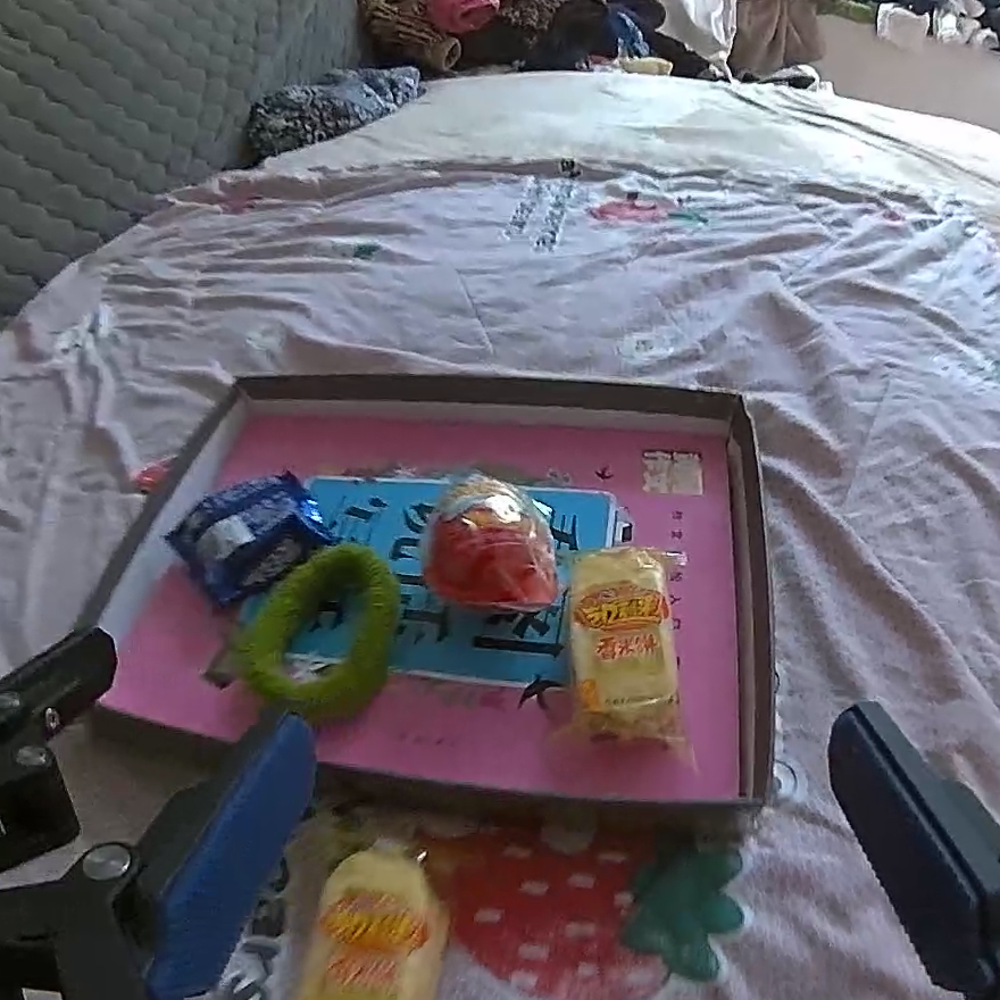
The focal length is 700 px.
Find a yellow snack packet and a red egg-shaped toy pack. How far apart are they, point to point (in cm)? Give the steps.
Yellow snack packet: at (624, 652), depth ≈ 25.6 cm
Red egg-shaped toy pack: at (496, 552), depth ≈ 26.7 cm
Offset in the image plane ≈ 6.1 cm
Depth offset = 26.7 - 25.6 = 1.1 cm
Distance = sqrt(offset in the image plane^2 + depth offset^2) = sqrt(6.1^2 + 1.1^2) = 6.2 cm
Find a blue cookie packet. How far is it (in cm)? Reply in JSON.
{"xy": [249, 535], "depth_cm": 30.5}
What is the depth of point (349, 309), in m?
0.485
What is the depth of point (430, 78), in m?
1.370
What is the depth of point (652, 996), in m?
0.189
